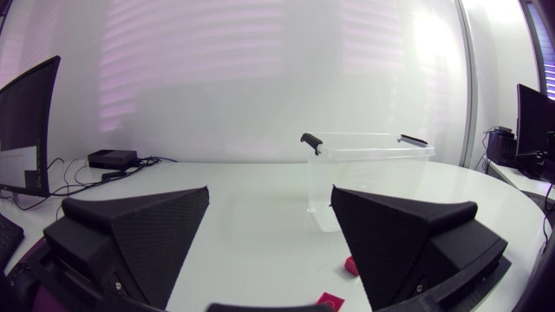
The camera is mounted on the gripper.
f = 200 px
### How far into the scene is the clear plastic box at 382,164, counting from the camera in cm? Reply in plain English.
The camera is separated from the clear plastic box at 382,164 by 31.1 cm.

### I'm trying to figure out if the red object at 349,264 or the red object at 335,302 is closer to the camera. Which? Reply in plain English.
Of the red object at 349,264 and the red object at 335,302, the camera is closer to the red object at 335,302.

